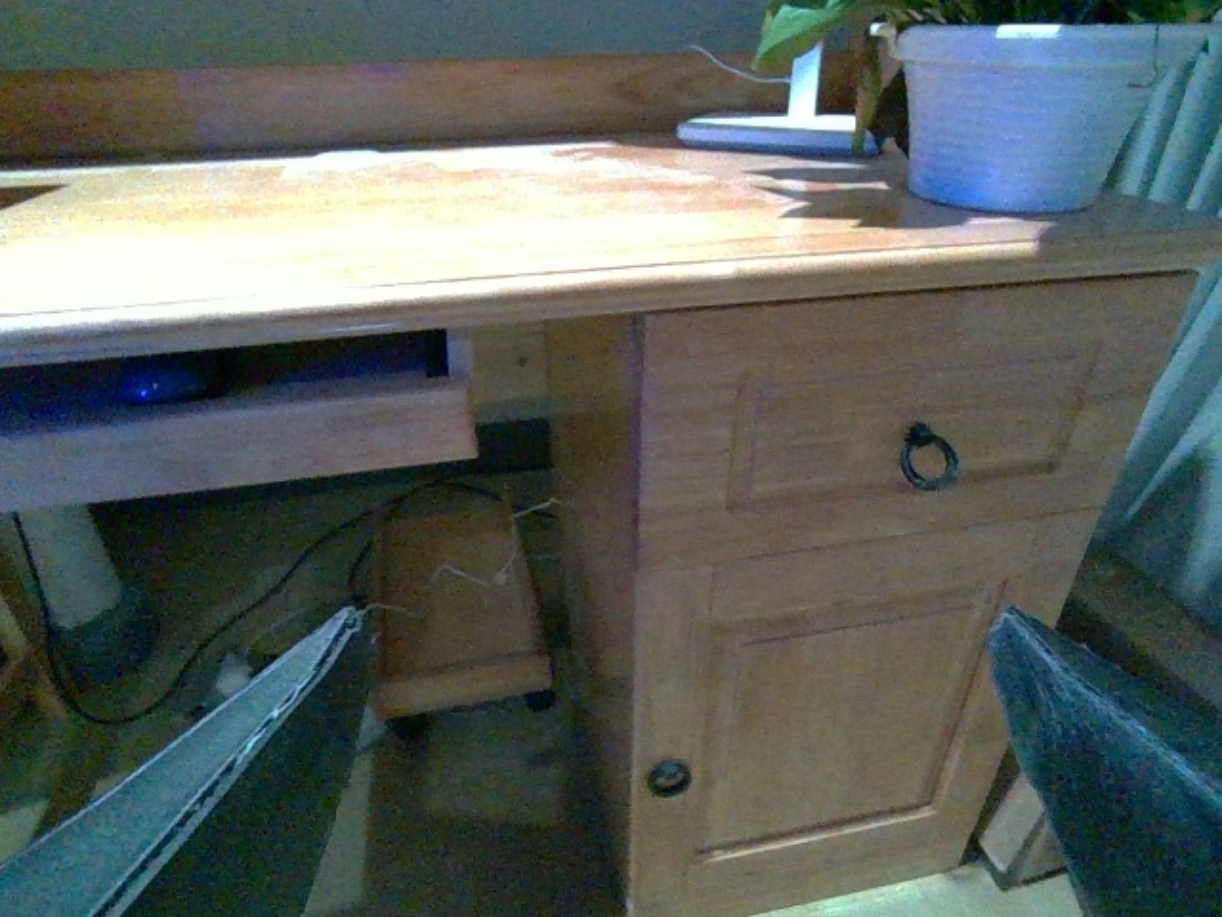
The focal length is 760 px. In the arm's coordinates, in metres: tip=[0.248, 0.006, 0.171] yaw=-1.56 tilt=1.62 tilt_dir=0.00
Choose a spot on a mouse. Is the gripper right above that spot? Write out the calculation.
Mouse: at (144, 383)
Going straight down, the gripper lands at: (668, 897)
Error right in the picture: about -0.251 m
Error up in the picture: about 0.286 m
Picture right, in the arm's axes = (cos(yaw), sin(yaw)) = (cos(-1.56), sin(-1.56)) = (0.011, -1.000)
Picture up, in the arm's axes = (-sin(yaw), cos(yaw)) = (1.000, 0.011)
Move = error right * picture right + error up * picture up = -0.251 * (0.011, -1.000) + 0.286 * (1.000, 0.011) = (0.283, 0.254) m
Goal = tip + move = (0.248, 0.006) + (0.283, 0.254) = (0.531, 0.260) m
Distance to move = sqrt(0.283^2 + 0.254^2) = 0.380 m
Lined up (within 0.02 m)? 0.380 >= 0.02, so no
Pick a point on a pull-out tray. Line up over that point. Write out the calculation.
Pull-out tray: at (231, 440)
Going straight down, the gripper lands at: (668, 897)
Error right in the picture: about -0.208 m
Error up in the picture: about 0.276 m
Picture right, in the arm's axes = (cos(yaw), sin(yaw)) = (cos(-1.56), sin(-1.56)) = (0.011, -1.000)
Picture up, in the arm's axes = (-sin(yaw), cos(yaw)) = (1.000, 0.011)
Move = error right * picture right + error up * picture up = -0.208 * (0.011, -1.000) + 0.276 * (1.000, 0.011) = (0.274, 0.211) m
Goal = tip + move = (0.248, 0.006) + (0.274, 0.211) = (0.522, 0.217) m
Distance to move = sqrt(0.274^2 + 0.211^2) = 0.346 m
Lined up before the move (within 0.02 m)? 0.346 >= 0.02, so no
